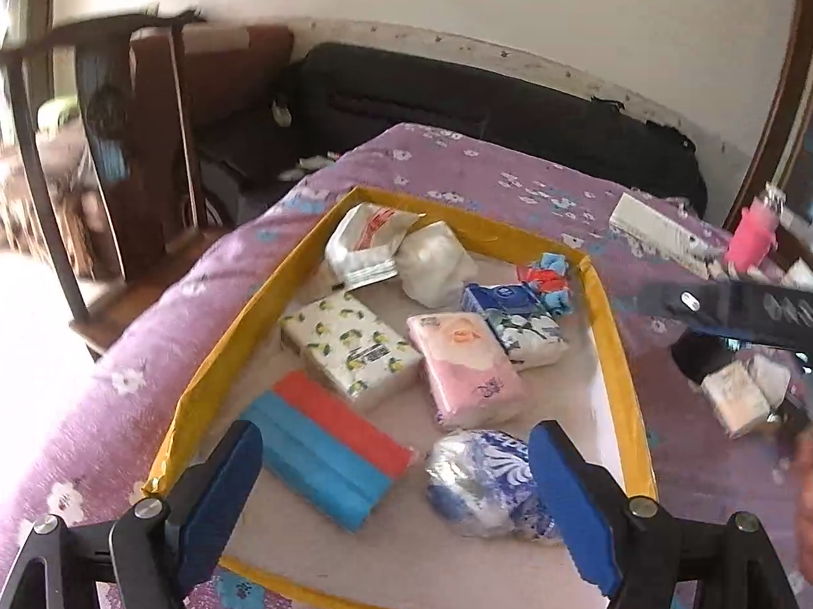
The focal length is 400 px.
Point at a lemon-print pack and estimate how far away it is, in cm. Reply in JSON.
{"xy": [349, 347], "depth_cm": 22.0}
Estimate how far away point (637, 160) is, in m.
1.333
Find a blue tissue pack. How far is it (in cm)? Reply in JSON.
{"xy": [519, 315], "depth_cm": 26.9}
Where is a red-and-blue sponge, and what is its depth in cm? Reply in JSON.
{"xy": [327, 457], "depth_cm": 17.2}
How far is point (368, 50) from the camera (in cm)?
141.2
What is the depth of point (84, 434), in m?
0.157
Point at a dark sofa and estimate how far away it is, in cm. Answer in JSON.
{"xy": [496, 107], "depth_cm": 137.7}
